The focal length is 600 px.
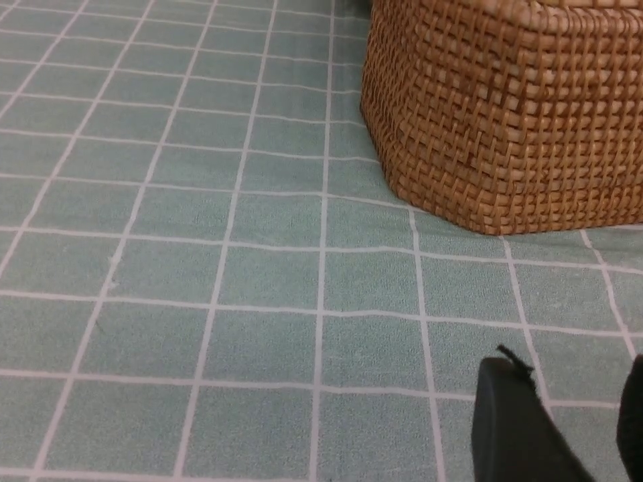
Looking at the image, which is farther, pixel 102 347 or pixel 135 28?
pixel 135 28

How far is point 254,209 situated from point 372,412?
0.132m

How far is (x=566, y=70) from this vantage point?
0.260 m

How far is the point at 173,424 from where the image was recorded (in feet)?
0.750

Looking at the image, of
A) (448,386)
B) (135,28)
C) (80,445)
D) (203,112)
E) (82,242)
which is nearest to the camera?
(80,445)

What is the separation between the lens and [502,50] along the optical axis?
0.850ft

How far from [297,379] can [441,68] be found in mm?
157

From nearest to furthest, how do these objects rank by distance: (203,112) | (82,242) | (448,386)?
(448,386), (82,242), (203,112)

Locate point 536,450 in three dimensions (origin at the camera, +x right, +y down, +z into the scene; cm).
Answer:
(2.9, 2.8, 8.1)

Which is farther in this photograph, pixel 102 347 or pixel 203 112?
pixel 203 112

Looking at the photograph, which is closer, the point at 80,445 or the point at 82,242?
the point at 80,445

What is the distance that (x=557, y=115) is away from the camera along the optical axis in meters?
0.274

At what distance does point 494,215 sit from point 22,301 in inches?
8.89

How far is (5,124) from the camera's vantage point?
14.21 inches

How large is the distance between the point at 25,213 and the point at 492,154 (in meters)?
0.231

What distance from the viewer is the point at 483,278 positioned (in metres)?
0.298

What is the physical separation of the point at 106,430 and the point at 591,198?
0.835 ft

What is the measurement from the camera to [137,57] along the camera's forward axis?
43.2cm

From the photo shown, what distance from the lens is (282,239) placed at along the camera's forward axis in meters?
0.307

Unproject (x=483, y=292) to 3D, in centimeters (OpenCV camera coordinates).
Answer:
(7.9, 2.5, 29.1)

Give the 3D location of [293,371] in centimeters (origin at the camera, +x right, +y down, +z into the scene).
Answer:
(-1.1, 5.4, 24.9)

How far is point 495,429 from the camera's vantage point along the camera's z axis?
8.8 cm

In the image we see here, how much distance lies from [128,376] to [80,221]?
100 millimetres
